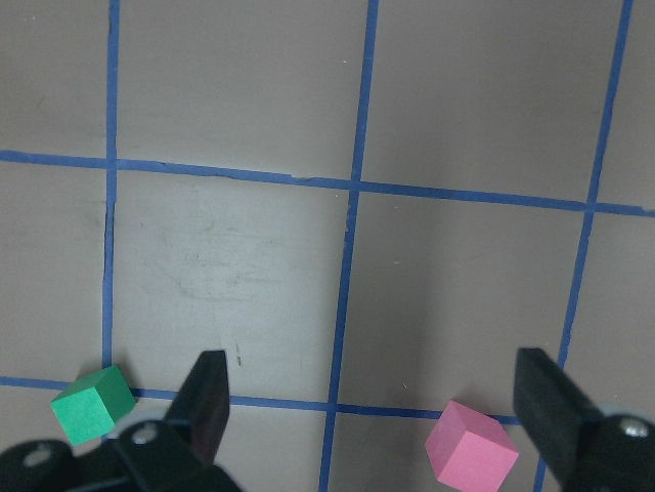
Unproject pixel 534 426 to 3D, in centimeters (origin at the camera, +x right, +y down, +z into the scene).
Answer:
(5.4, 4.9, 12.9)

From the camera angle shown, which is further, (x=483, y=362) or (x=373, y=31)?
(x=483, y=362)

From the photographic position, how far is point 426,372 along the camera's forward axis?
50.5 centimetres

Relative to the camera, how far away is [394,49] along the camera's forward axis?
45.1 centimetres

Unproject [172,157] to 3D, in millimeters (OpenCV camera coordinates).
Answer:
(-157, -83, 459)

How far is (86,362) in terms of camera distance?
0.49m

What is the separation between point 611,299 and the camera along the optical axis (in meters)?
0.50

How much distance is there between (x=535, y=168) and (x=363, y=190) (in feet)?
0.56

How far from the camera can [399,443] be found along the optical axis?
0.52 m

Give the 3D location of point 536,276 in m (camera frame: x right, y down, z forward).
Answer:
(0.207, 0.033, 0.491)

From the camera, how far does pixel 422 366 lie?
0.50m

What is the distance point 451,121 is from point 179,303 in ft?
1.06

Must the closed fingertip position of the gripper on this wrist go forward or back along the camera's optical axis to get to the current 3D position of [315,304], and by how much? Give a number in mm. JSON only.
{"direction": "forward", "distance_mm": 329}

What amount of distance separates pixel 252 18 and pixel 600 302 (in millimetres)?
448

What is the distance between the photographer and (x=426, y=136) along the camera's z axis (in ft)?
1.52

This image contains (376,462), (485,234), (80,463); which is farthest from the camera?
(376,462)

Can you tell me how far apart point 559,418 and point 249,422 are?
1.461ft

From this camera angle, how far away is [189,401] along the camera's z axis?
11.4 cm

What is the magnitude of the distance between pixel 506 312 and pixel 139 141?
402mm

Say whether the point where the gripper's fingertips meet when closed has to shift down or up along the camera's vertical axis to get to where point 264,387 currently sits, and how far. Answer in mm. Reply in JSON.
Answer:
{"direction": "down", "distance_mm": 112}

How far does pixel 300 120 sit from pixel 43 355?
35.3cm

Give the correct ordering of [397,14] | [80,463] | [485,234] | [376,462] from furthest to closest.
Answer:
[376,462] > [485,234] > [397,14] > [80,463]

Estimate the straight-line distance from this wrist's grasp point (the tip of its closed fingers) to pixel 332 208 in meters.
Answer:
0.32

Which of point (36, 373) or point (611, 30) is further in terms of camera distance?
point (36, 373)

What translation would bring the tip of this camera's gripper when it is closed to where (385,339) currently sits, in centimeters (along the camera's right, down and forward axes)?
(4.0, 6.0, 33.8)

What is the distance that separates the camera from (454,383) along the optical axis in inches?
20.00
